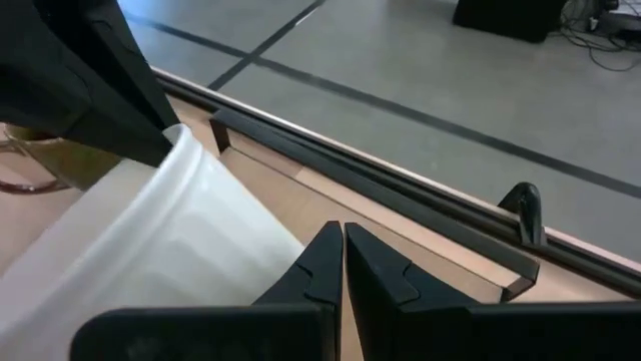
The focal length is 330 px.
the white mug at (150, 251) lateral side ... Left.
